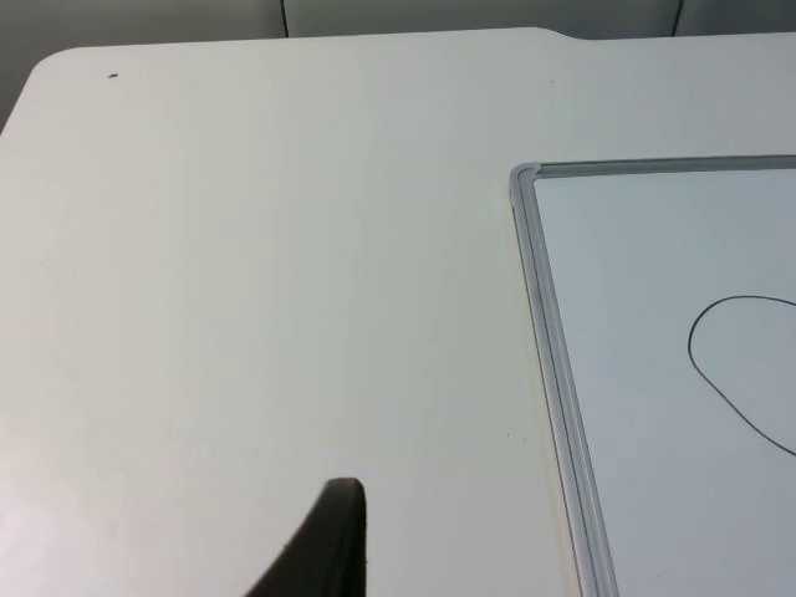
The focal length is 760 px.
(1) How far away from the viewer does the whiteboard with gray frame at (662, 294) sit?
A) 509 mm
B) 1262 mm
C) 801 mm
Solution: A
